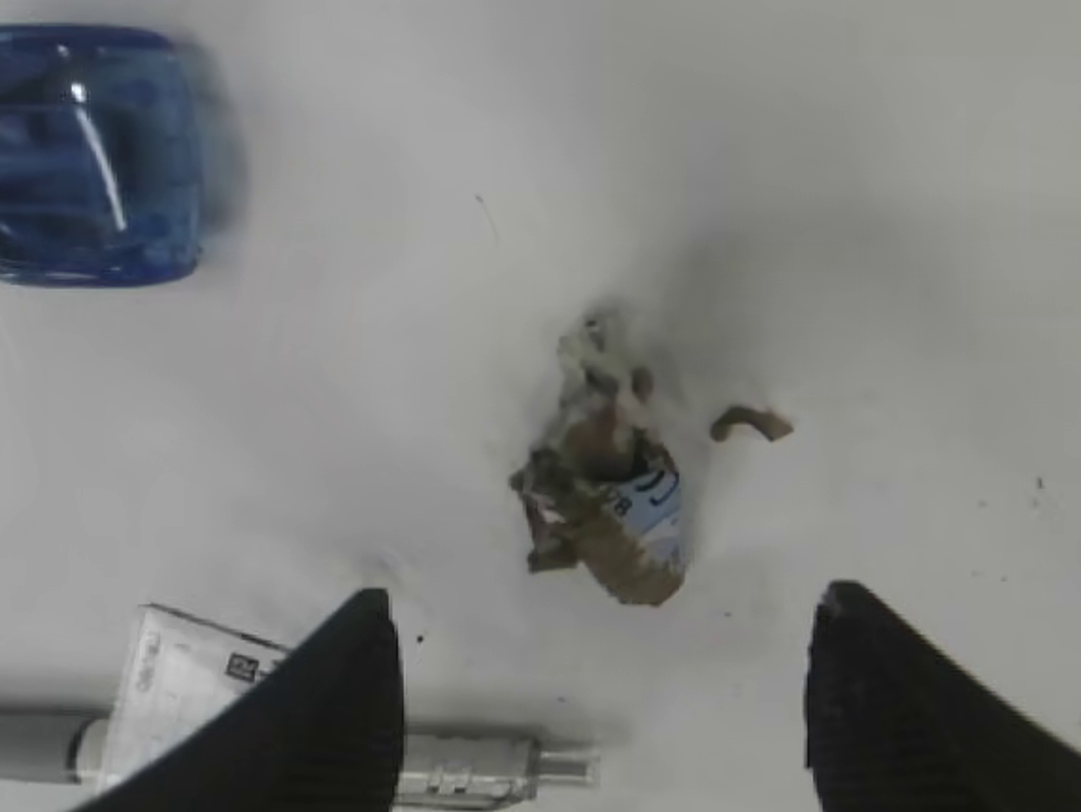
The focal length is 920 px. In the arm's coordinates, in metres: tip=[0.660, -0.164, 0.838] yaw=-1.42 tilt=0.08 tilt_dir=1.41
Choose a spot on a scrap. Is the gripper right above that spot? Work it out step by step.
Scrap: pixel (608, 495)
Going straight down, the gripper lands at: (605, 542)
Error right in the picture ≈ 0.000 m
Error up in the picture ≈ 0.007 m
Picture right, in the arm's axes = (cos(yaw), sin(yaw)) = (cos(-1.42), sin(-1.42)) = (0.150, -0.989)
Picture up, in the arm's axes = (-sin(yaw), cos(yaw)) = (0.989, 0.150)
Move = error right · picture right + error up · picture up = 0.000 · (0.150, -0.989) + 0.007 · (0.989, 0.150) = (0.007, 0.001) m
Goal = tip + move = (0.660, -0.164) + (0.007, 0.001) = (0.667, -0.163) m
Distance to move = √(0.007² + 0.001²) = 0.007 m
Lined up (within 0.02 m)? 0.007 < 0.02, so yes
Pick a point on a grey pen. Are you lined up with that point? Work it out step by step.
Grey pen: pixel (474, 771)
Going straight down, the gripper lands at: (605, 542)
Error right in the picture ≈ -0.024 m
Error up in the picture ≈ -0.055 m
Picture right, in the arm's axes = (cos(yaw), sin(yaw)) = (cos(-1.42), sin(-1.42)) = (0.150, -0.989)
Picture up, in the arm's axes = (-sin(yaw), cos(yaw)) = (0.989, 0.150)
Move = error right · picture right + error up · picture up = -0.024 · (0.150, -0.989) + (-0.055) · (0.989, 0.150) = (-0.058, 0.015) m
Goal = tip + move = (0.660, -0.164) + (-0.058, 0.015) = (0.602, -0.149) m
Distance to move = √((-0.058)² + 0.015²) = 0.060 m
Lined up (within 0.02 m)? 0.060 ≥ 0.02, so no
